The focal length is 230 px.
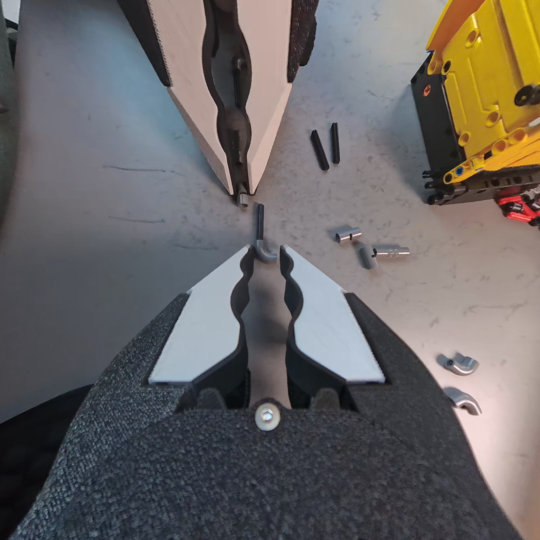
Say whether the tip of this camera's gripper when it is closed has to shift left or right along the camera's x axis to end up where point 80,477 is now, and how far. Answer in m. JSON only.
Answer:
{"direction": "left", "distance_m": 0.038}

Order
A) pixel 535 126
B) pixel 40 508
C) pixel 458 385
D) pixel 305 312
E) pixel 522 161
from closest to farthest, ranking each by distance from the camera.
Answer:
pixel 40 508 < pixel 305 312 < pixel 535 126 < pixel 522 161 < pixel 458 385

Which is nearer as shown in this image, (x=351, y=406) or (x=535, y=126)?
(x=351, y=406)

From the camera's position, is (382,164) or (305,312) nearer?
(305,312)

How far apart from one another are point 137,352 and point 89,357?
108 mm

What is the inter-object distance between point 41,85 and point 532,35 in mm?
286

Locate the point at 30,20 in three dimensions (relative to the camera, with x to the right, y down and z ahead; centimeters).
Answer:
(-17.8, -18.5, 16.8)

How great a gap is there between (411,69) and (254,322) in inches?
9.33

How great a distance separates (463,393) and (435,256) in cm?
9.4

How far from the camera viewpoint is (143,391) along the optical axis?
0.060 m

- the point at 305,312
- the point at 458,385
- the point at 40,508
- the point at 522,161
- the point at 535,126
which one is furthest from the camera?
the point at 458,385

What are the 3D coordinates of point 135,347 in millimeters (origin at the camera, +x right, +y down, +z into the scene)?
(-42, 24, 72)

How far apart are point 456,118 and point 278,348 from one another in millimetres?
183

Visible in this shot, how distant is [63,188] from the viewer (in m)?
0.155

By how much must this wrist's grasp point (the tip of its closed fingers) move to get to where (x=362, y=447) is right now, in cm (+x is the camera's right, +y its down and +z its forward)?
(1.9, 5.1, -10.6)

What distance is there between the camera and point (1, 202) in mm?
150

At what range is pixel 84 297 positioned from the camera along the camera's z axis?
0.484 ft

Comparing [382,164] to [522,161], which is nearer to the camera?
[522,161]

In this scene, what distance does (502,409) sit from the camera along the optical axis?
155mm

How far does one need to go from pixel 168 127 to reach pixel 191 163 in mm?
32

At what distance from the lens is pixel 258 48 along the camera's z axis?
10.8 cm

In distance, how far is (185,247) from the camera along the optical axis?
6.15 inches

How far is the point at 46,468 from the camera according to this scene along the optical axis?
0.380 feet

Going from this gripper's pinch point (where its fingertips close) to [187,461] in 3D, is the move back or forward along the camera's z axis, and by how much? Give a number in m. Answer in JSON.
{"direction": "back", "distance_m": 0.108}

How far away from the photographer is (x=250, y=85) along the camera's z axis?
11.8 centimetres

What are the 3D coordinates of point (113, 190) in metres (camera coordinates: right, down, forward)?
(-0.109, -0.055, 0.157)

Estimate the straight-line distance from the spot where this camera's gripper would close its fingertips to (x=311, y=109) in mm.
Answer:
116
